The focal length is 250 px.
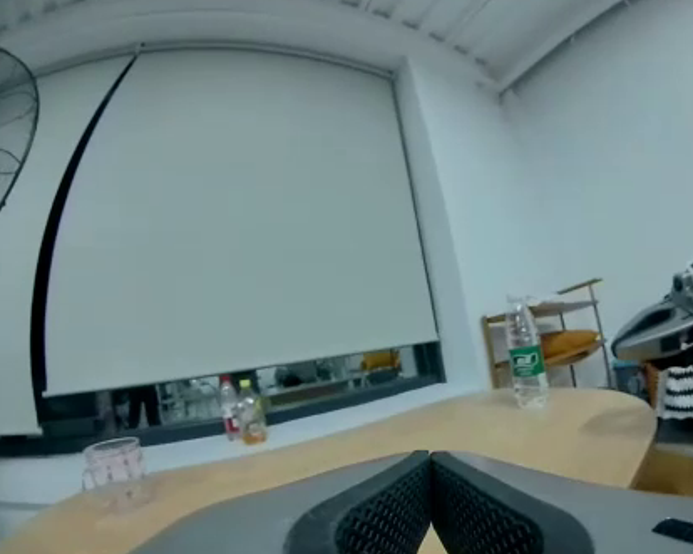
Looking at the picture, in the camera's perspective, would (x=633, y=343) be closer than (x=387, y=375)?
Yes

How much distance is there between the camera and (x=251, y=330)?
38.08 inches

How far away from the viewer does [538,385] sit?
32.7cm

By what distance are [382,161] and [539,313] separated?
118.2cm

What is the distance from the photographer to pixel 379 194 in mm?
1345

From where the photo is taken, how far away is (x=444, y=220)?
3.879 feet

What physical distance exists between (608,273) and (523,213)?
0.687 m

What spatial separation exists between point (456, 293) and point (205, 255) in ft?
3.507

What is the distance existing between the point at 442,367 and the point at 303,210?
1010 mm

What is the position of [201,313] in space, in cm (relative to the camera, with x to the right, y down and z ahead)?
(-54.5, 11.8, 93.9)

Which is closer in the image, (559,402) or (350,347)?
(559,402)

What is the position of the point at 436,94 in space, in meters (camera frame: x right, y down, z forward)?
(0.510, -1.253, 1.503)

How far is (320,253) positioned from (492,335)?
0.859 m

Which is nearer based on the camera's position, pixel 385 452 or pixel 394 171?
pixel 385 452

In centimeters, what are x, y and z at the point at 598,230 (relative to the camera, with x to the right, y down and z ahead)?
(155.0, -39.5, 112.4)

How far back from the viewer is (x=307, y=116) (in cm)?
138.1

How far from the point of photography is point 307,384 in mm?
1123

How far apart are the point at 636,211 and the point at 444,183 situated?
1.207 metres

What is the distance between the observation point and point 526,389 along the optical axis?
0.345 metres

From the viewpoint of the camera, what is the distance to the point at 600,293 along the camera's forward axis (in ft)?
3.556

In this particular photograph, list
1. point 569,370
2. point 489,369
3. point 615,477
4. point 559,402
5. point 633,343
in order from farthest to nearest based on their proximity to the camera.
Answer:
point 569,370
point 489,369
point 559,402
point 633,343
point 615,477

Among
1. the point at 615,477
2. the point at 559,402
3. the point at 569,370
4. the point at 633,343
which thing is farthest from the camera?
the point at 569,370

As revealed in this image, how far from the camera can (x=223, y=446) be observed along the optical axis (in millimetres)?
748
